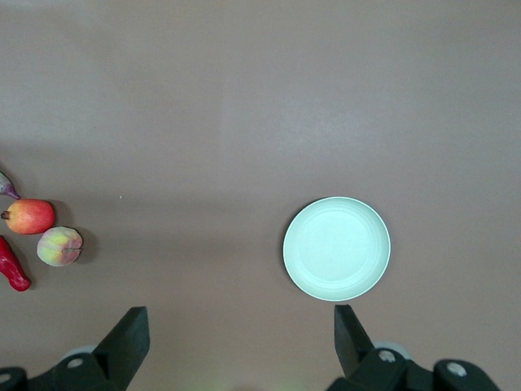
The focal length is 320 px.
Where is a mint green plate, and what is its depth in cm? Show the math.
Location: (337, 242)
Endpoints: (283, 249), (390, 249)
Apparent size = 390 - 283 = 107 px
Real size ≈ 22.2 cm
Depth = focal length × real size / apparent size = 320 × 22.2 / 107 = 66.4 cm
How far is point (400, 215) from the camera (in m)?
0.66
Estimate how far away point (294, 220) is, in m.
0.65
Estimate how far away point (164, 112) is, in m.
0.64
